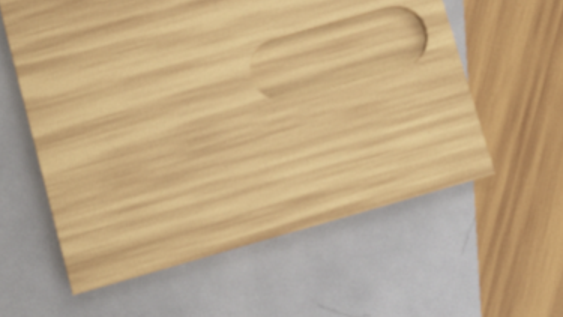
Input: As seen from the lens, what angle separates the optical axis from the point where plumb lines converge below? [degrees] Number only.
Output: 2
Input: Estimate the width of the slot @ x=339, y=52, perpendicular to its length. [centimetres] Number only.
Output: 3
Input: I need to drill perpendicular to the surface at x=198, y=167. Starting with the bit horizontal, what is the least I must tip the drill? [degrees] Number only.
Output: 90
